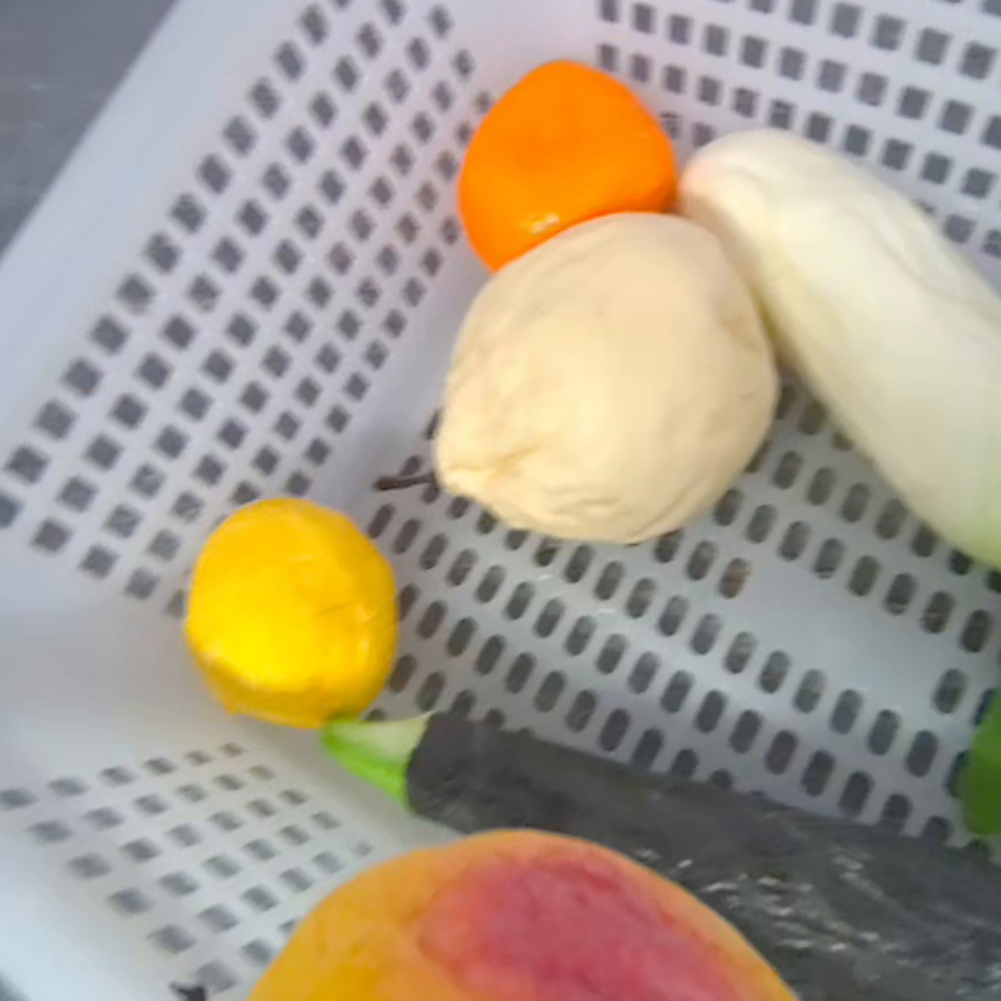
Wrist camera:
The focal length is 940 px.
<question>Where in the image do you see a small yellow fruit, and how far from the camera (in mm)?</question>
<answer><291, 608>, 215 mm</answer>
